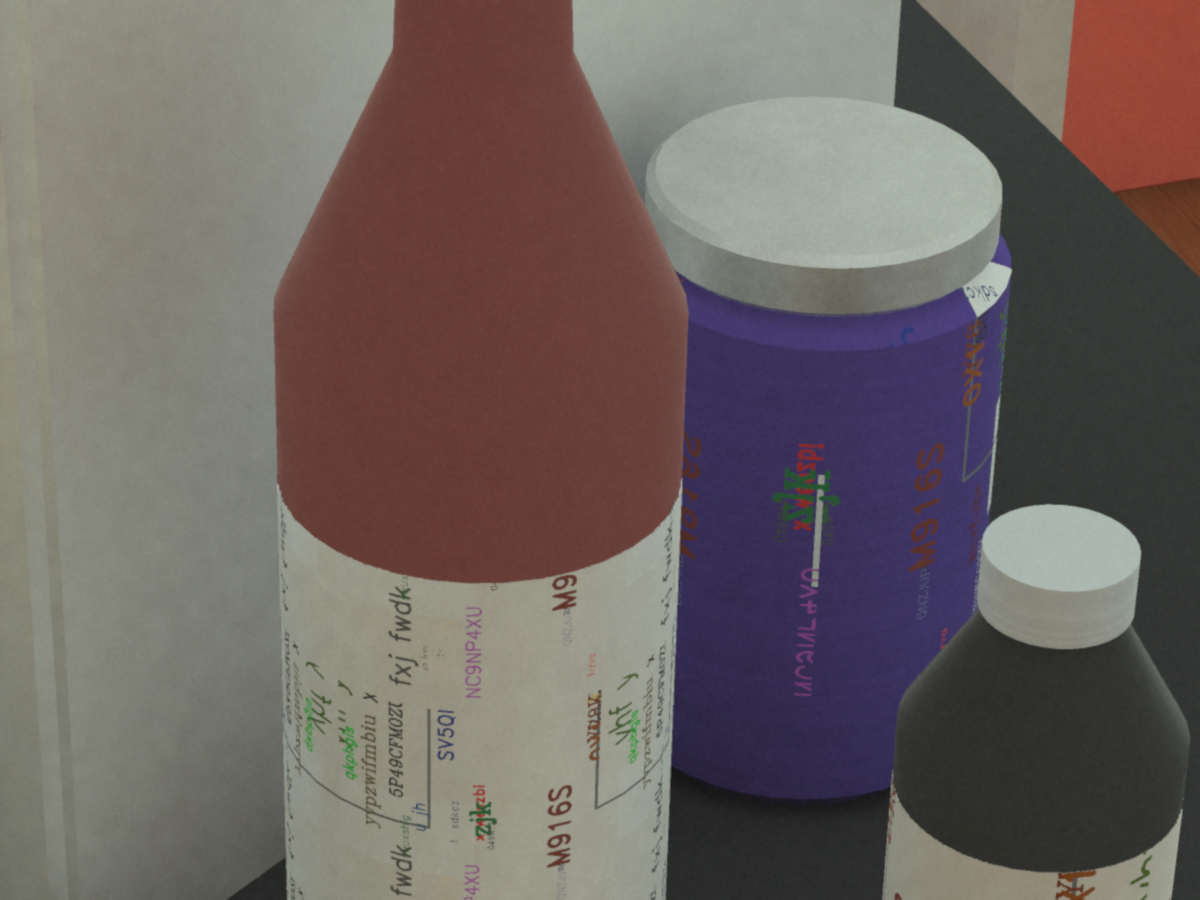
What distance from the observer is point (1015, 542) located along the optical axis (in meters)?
0.75

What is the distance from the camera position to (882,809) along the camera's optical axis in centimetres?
90.5

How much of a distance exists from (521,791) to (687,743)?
0.17m

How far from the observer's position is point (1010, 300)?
43.58 inches

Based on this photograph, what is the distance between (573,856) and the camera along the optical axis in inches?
29.52

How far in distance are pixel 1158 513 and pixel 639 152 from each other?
0.19 meters

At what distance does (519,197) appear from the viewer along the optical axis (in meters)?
0.69

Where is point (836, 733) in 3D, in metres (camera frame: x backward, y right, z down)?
(-0.889, 0.053, 0.064)

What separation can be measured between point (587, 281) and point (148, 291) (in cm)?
11.8

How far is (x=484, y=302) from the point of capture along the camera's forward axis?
2.260ft

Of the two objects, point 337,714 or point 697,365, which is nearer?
point 337,714

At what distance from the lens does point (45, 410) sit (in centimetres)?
76.5

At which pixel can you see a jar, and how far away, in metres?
(826, 429), 0.845 metres

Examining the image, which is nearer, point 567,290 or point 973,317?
point 567,290

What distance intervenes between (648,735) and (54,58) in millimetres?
169

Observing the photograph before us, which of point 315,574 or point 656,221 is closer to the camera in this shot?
point 315,574

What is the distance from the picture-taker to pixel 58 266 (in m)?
0.75

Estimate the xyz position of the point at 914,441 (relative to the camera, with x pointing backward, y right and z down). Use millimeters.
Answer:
(-853, 68, -2)
